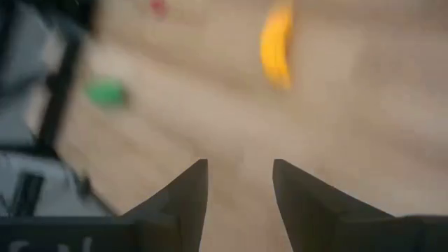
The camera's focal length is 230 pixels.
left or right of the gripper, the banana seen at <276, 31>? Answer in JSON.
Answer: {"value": "right"}
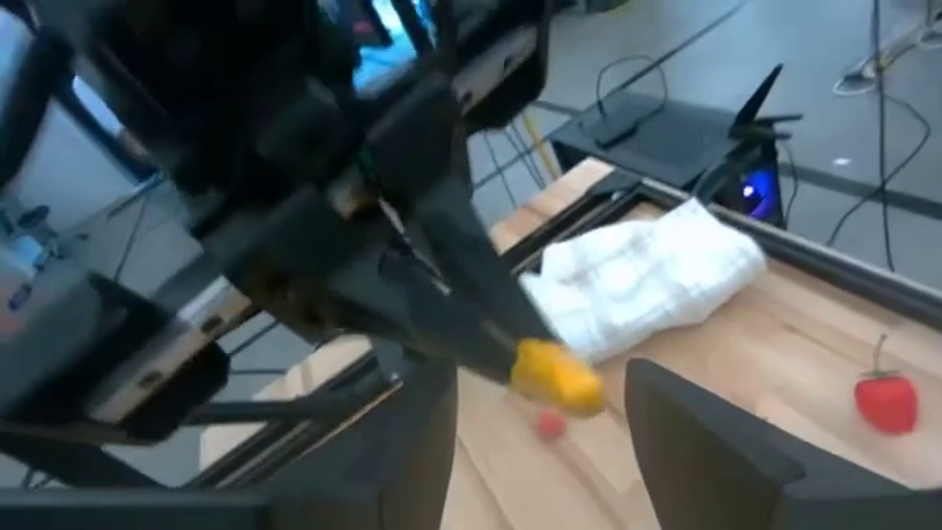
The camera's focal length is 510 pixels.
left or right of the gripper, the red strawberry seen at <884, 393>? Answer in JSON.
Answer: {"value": "right"}
